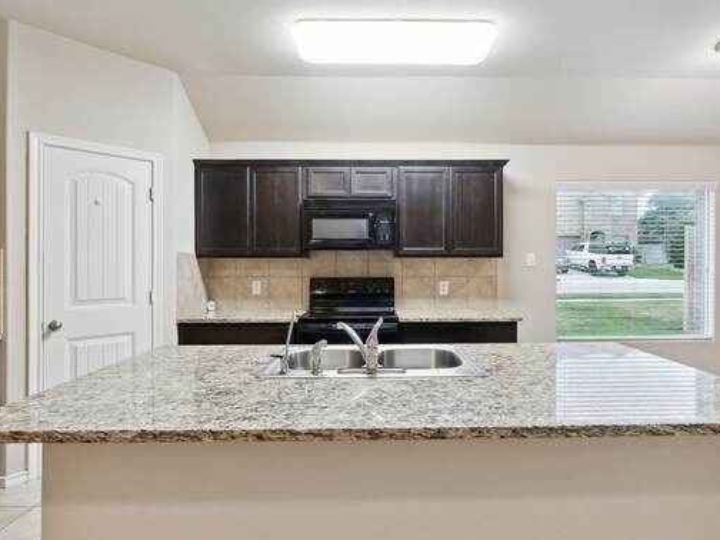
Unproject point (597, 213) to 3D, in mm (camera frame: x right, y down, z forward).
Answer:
(2085, -495, 3997)

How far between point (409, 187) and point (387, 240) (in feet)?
1.51

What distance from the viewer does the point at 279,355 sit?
2.00 meters

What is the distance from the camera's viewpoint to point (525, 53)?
298 cm

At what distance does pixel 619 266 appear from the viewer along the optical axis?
404 cm

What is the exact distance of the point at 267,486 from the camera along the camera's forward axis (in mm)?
1296

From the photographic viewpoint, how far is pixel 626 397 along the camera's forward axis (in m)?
1.31

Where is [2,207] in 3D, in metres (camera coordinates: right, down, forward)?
(-2.03, -0.36, 2.79)

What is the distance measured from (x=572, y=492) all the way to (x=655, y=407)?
1.06 feet

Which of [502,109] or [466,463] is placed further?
[502,109]

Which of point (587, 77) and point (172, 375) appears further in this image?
point (587, 77)

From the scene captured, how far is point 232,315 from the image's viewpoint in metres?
3.73

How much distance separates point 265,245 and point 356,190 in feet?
2.77

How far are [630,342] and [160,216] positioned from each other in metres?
3.95

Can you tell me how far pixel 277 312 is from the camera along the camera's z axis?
399 centimetres

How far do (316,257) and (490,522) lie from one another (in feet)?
9.68

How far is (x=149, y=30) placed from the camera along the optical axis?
2.82 metres

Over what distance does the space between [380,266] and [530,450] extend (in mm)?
2792

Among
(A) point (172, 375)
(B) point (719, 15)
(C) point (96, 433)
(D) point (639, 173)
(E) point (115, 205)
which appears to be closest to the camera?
(C) point (96, 433)

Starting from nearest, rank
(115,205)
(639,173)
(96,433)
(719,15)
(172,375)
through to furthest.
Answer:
(96,433), (172,375), (719,15), (115,205), (639,173)

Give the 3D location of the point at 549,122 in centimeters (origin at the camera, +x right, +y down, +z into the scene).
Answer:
(154, -120, 373)

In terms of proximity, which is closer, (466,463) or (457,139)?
(466,463)

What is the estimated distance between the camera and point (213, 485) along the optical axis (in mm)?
1295
